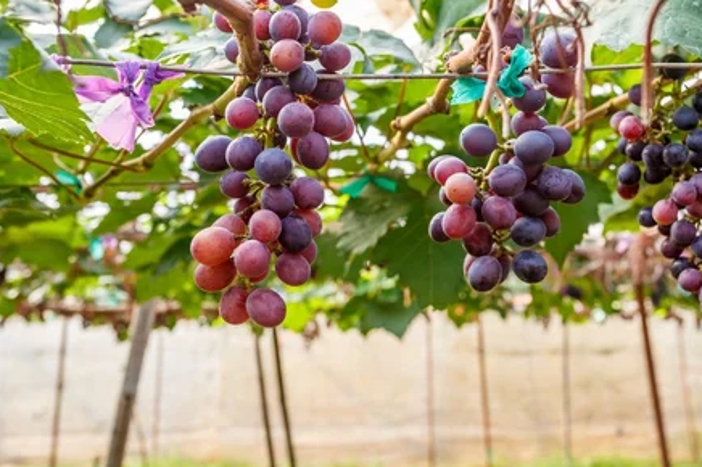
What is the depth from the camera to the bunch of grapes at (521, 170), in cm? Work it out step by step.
Edge pixels: (521, 45), (522, 282)
Actual span across the line of sight ≈ 25.2 cm
Apparent span = √((522 − 521)² + (282 − 45)²) = 237 px
Focal length ≈ 790 px
Depth = focal length × actual span ÷ apparent span = 790 × 25.2 ÷ 237 = 84.0 cm
